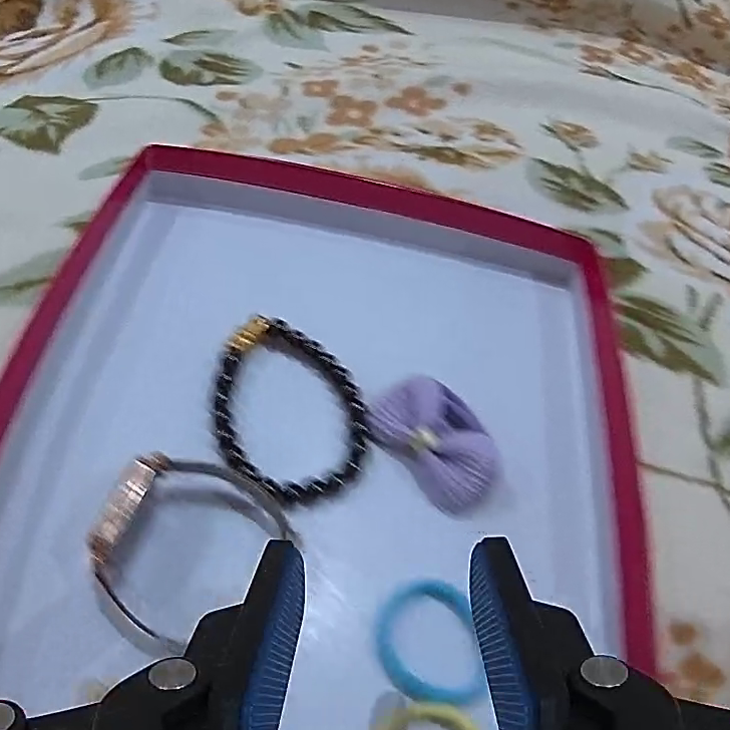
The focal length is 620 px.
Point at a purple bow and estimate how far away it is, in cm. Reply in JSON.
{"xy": [443, 441], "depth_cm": 20.5}
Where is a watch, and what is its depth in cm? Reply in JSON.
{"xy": [165, 544], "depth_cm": 18.0}
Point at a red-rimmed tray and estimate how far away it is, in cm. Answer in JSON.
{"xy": [526, 324], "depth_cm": 26.4}
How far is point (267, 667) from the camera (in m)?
0.085
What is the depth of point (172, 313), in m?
0.229
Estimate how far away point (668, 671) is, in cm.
18.3
